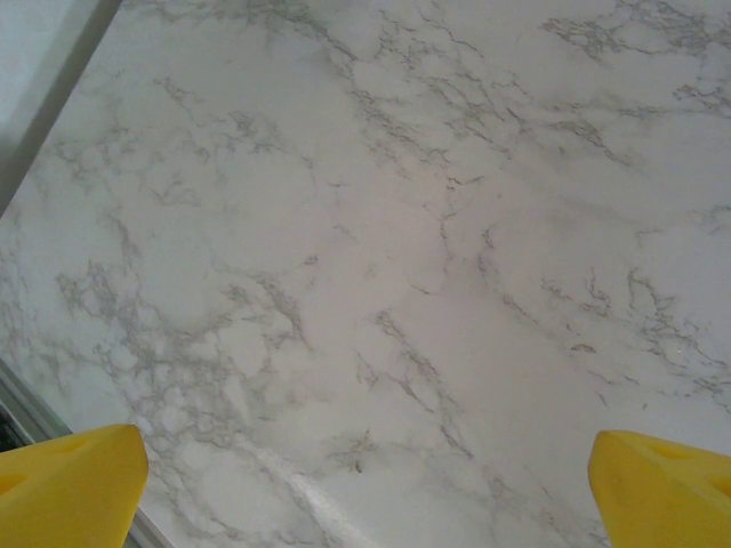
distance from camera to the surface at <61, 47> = 0.630 metres
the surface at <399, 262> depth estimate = 0.364 metres
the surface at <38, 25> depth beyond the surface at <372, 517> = 0.275 metres
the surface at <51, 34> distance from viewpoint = 0.616 metres
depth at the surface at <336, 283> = 0.381 metres
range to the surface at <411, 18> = 0.414 metres
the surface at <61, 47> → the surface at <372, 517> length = 0.730 metres
